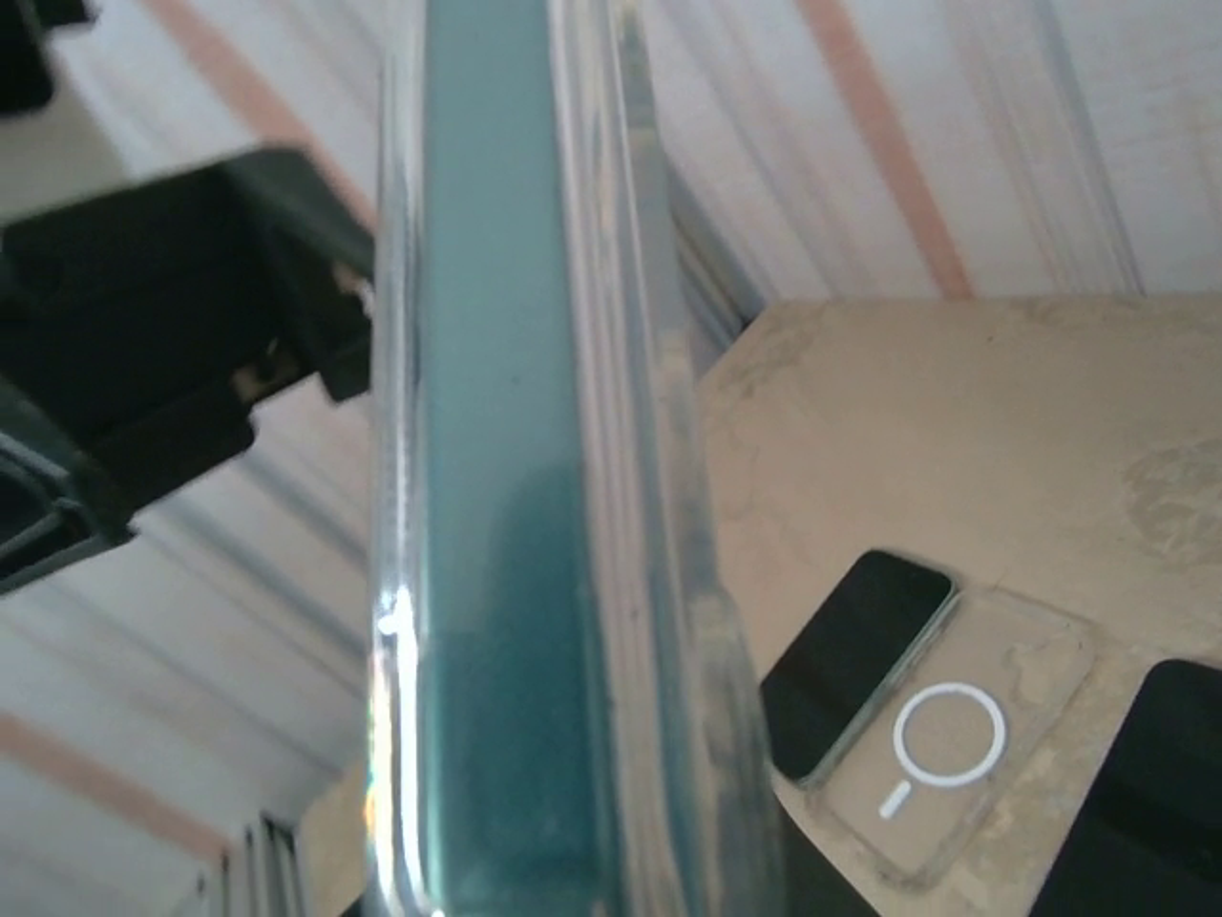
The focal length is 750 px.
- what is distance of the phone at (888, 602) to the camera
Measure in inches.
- Close to 17.4 in.
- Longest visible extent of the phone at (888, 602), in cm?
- About 14.0 cm.
